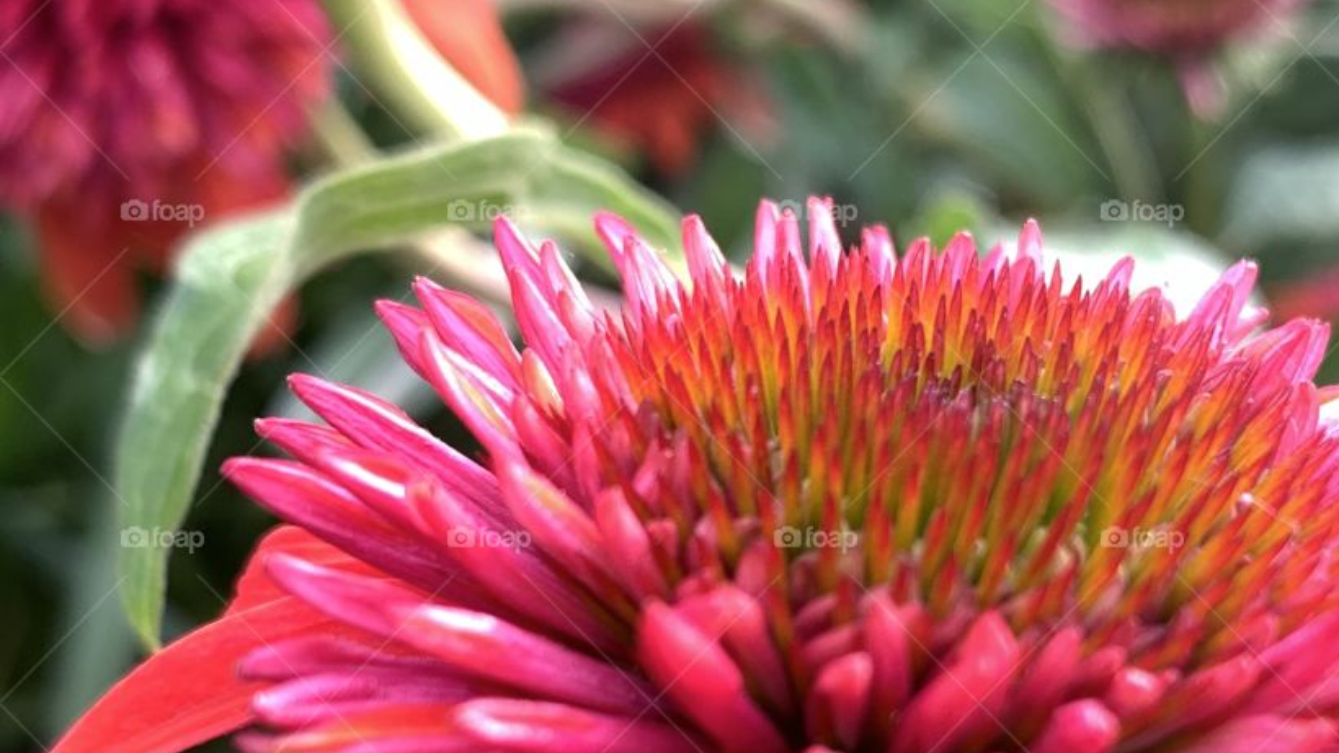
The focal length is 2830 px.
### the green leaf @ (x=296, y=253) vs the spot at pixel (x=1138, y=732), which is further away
green leaf @ (x=296, y=253)

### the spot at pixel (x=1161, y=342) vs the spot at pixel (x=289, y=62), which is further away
spot at pixel (x=289, y=62)

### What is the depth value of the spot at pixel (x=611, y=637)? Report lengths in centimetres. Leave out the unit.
16.2

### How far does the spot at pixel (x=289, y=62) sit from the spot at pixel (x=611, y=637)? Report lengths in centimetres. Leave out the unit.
12.0

